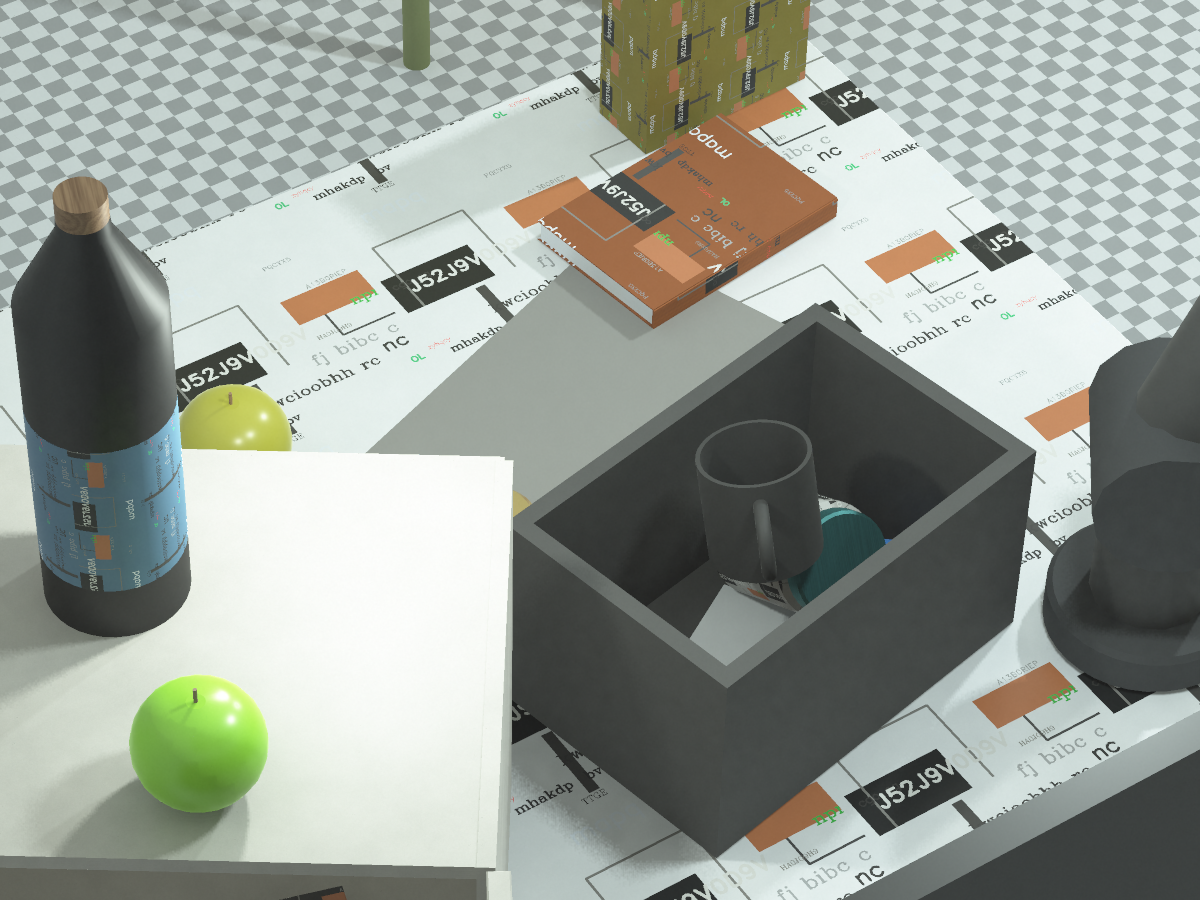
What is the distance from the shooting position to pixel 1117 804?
2.03 meters

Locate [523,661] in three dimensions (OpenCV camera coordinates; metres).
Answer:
(-0.051, 0.142, 2.744)

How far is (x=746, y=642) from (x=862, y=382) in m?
0.20

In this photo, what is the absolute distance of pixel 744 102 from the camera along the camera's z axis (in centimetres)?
321.8

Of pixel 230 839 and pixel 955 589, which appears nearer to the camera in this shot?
pixel 230 839

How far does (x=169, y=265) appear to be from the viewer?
308.3cm

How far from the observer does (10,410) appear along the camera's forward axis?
2.97m

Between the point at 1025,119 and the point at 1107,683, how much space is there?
4.798ft

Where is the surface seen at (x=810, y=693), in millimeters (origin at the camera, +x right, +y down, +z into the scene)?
(137, 159, 2663)

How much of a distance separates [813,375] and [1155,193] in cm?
133.7

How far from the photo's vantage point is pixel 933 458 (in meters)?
2.79

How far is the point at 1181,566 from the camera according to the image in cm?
272.4

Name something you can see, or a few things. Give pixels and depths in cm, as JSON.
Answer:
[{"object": "bottle", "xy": [101, 422], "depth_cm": 228.1}, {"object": "book", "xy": [687, 220], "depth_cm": 309.8}]

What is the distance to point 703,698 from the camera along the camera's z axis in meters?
2.60

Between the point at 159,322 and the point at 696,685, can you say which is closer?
the point at 159,322

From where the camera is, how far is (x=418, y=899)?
8.696 ft

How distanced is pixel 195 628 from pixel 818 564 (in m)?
0.51

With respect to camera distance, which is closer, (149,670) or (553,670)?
(149,670)
